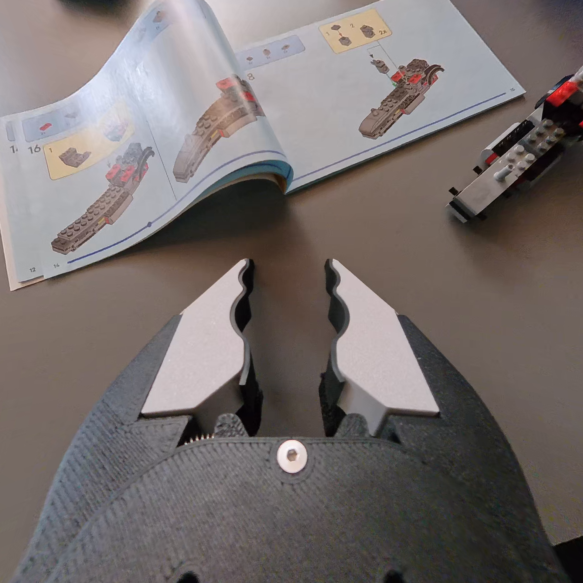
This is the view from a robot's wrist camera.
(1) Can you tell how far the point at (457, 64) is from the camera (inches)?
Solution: 7.3in
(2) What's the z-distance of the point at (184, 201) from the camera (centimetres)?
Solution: 13.8cm
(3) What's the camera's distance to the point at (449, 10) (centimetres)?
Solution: 19.8cm
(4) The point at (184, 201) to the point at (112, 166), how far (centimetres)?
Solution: 6.8cm
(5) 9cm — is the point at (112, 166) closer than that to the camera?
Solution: no
